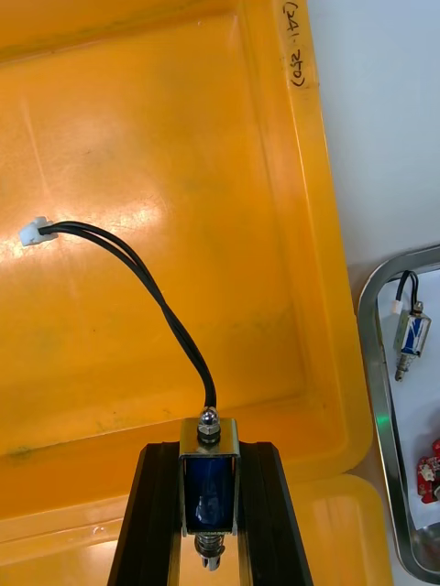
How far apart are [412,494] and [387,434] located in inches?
2.97

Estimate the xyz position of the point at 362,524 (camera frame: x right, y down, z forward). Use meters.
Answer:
(0.093, 0.148, 0.218)

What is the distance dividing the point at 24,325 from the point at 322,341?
0.680 feet

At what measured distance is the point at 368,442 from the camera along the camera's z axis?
207 mm

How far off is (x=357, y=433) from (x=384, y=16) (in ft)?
0.871

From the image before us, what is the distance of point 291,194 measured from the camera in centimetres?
21.0

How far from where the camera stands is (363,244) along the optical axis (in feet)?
0.841

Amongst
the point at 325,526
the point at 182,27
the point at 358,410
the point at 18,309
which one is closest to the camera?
the point at 358,410

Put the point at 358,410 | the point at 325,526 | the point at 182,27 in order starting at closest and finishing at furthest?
1. the point at 358,410
2. the point at 182,27
3. the point at 325,526

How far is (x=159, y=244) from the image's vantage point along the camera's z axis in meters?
0.253

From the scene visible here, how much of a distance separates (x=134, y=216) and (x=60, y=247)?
56 millimetres

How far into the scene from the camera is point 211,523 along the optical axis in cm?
9.3

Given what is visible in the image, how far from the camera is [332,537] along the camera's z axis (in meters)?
0.291

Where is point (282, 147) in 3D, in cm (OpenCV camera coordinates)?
(4.2, -7.9, 20.9)

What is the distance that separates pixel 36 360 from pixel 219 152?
200mm

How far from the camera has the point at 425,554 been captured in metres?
0.282

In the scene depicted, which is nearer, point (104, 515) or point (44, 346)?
point (104, 515)

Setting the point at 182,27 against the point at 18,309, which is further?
the point at 18,309

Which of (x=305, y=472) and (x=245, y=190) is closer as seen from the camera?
(x=305, y=472)

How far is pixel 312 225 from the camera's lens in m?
0.188

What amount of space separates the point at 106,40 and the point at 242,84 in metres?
0.092

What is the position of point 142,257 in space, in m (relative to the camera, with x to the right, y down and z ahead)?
(-0.048, -0.019, 0.255)

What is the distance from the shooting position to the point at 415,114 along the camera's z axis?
244 mm
